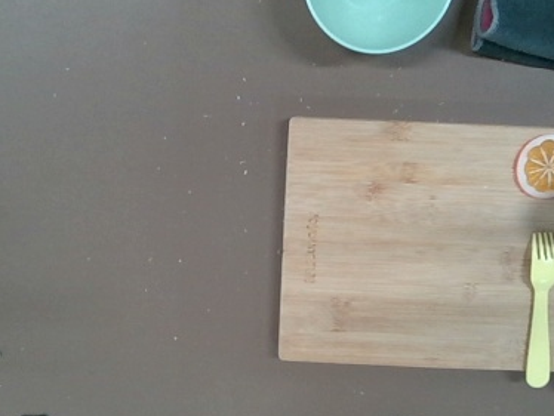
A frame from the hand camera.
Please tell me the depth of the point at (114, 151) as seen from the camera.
That's 534 mm.
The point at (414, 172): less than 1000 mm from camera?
yes
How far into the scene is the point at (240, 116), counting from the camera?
It's 526 mm away.
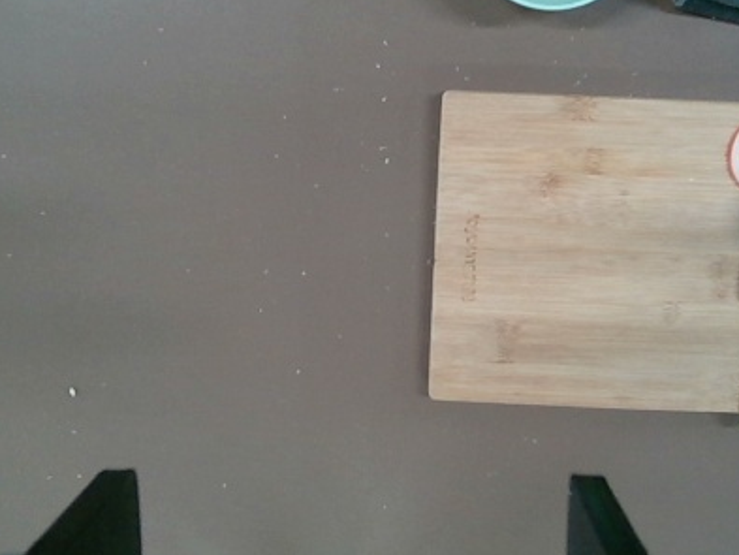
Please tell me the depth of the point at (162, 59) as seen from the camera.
That's 523 mm.
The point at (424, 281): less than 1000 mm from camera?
yes
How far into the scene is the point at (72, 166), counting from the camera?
It's 554 mm away.
